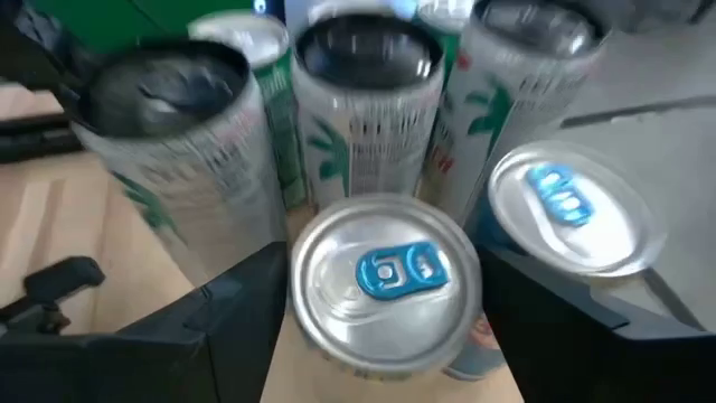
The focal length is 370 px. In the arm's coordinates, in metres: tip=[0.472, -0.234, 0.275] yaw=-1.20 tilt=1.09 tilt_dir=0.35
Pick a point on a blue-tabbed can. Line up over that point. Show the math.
Blue-tabbed can: at (385, 279)
Going straight down, the gripper lands at: (391, 264)
Offset right in the image ≈ -0.004 m
Offset up in the image ≈ -0.012 m
Image right, in the arm's axes = (cos(yaw), sin(yaw)) = (cos(-1.20), sin(-1.20)) = (0.362, -0.932)
Image up, in the arm's axes = (-sin(yaw), cos(yaw)) = (0.932, 0.362)
Move = offset right * image right + offset up * image up = -0.004 * (0.362, -0.932) + (-0.012) * (0.932, 0.362) = (-0.013, -0.001) m
Target = tip + move = (0.472, -0.234) + (-0.013, -0.001) = (0.459, -0.235) m
Length of the move = sqrt((-0.013)^2 + (-0.001)^2) = 0.013 m
Lined up to begin with (within 0.02 m)? 0.013 < 0.02, so yes
